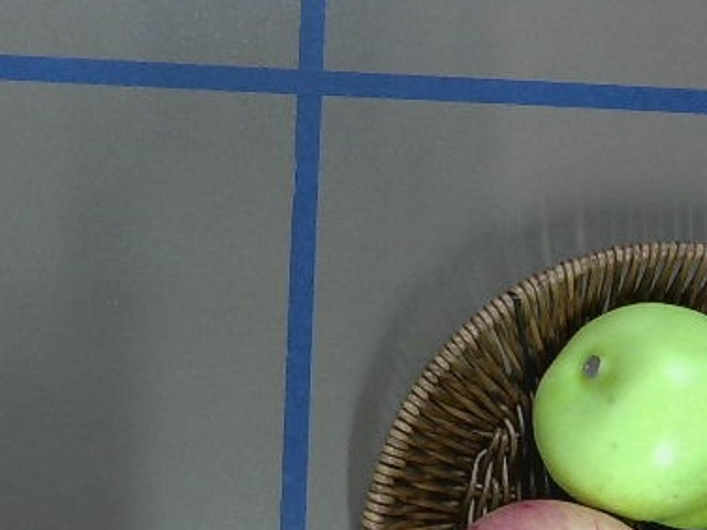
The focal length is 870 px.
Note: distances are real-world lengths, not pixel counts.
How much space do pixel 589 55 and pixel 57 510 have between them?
11.09 inches

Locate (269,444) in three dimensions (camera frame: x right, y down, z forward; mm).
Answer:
(-33, 71, 340)

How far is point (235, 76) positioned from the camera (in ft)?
1.149

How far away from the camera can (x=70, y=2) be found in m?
0.343

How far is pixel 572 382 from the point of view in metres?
0.312

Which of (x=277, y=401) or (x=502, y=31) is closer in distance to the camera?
(x=277, y=401)

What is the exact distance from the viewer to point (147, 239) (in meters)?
0.340

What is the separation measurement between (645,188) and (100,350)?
9.06 inches

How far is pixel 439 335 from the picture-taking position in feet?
1.159

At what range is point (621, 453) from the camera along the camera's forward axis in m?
0.291

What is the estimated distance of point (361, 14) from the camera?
1.176ft

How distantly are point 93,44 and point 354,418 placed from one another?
18.2cm

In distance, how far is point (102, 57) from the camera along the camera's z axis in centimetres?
34.3

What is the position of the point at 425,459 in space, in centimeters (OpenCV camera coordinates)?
(2.7, 7.2, 32.3)

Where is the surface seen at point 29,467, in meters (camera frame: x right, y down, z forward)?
(-0.126, 0.079, 0.326)

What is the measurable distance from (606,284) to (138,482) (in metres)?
0.193

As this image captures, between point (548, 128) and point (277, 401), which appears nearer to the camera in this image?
point (277, 401)

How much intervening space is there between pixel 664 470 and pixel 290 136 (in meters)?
0.184

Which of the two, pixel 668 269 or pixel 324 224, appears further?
pixel 324 224

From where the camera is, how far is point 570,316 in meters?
0.333

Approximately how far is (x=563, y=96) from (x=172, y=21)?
162mm
